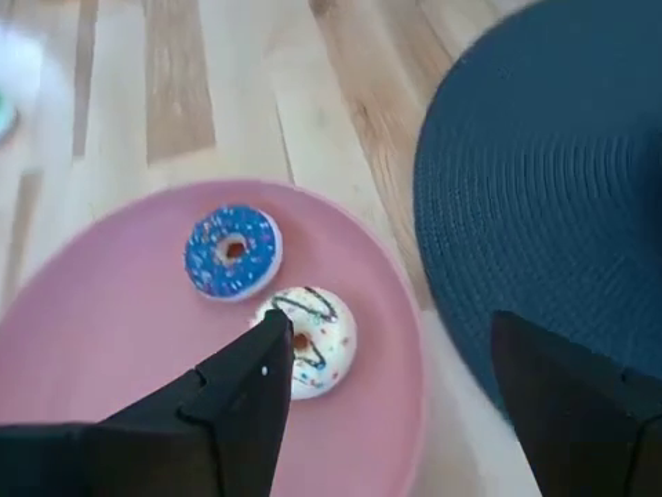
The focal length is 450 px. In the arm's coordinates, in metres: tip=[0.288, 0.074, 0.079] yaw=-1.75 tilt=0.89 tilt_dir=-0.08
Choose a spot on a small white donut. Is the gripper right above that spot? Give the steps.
Small white donut: at (308, 338)
Going straight down, the gripper lands at: (400, 400)
Gap right in the picture ≈ -0.038 m
Gap up in the picture ≈ 0.025 m
Picture right, in the arm's axes = (cos(yaw), sin(yaw)) = (cos(-1.75), sin(-1.75)) = (-0.178, -0.984)
Picture up, in the arm's axes = (-sin(yaw), cos(yaw)) = (0.984, -0.178)
Move = gap right × picture right + gap up × picture up = -0.038 × (-0.178, -0.984) + 0.025 × (0.984, -0.178) = (0.031, 0.033) m
Goal = tip + move = (0.288, 0.074) + (0.031, 0.033) = (0.319, 0.107) m
Distance to move = √(0.031² + 0.033²) = 0.045 m
Lined up (within 0.02 m)? 0.045 ≥ 0.02, so no
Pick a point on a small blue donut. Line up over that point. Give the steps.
Small blue donut: at (232, 254)
Going straight down, the gripper lands at: (400, 400)
Gap right in the picture ≈ -0.076 m
Gap up in the picture ≈ 0.067 m
Picture right, in the arm's axes = (cos(yaw), sin(yaw)) = (cos(-1.75), sin(-1.75)) = (-0.178, -0.984)
Picture up, in the arm's axes = (-sin(yaw), cos(yaw)) = (0.984, -0.178)
Move = gap right × picture right + gap up × picture up = -0.076 × (-0.178, -0.984) + 0.067 × (0.984, -0.178) = (0.079, 0.063) m
Goal = tip + move = (0.288, 0.074) + (0.079, 0.063) = (0.367, 0.137) m
Distance to move = √(0.079² + 0.063²) = 0.101 m
Lined up to begin with (within 0.02 m)? 0.101 ≥ 0.02, so no
